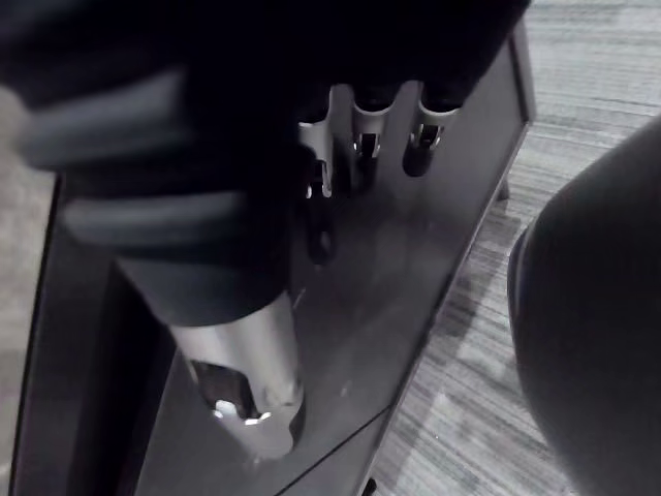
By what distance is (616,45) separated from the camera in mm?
520

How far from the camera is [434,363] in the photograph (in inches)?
25.66

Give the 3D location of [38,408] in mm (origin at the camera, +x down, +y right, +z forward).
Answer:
(38, -71, 77)

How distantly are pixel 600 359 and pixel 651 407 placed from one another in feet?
0.164

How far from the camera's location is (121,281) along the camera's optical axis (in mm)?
82

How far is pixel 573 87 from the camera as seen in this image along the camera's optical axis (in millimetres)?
554

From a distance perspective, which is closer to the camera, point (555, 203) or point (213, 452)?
point (213, 452)

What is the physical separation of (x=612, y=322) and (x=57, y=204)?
6.25 inches

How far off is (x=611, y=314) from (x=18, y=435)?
0.580 feet

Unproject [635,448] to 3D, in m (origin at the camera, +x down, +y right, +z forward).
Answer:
(0.083, 0.137, 0.131)

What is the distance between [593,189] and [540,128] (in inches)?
22.88

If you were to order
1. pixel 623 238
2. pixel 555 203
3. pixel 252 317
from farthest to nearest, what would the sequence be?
pixel 555 203
pixel 623 238
pixel 252 317

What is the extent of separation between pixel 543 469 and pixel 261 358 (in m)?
0.689

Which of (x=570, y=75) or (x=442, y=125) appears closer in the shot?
(x=442, y=125)

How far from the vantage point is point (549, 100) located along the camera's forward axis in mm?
575

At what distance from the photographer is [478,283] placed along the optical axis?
618 mm

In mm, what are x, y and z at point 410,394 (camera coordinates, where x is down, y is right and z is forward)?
(292, 194, 673)

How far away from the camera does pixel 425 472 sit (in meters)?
0.635

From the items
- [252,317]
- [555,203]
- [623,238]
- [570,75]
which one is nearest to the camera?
[252,317]

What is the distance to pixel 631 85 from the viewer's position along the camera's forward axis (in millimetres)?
505

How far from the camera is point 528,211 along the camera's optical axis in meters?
0.581

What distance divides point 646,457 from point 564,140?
23.68 inches

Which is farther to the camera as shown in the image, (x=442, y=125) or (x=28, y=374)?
(x=442, y=125)
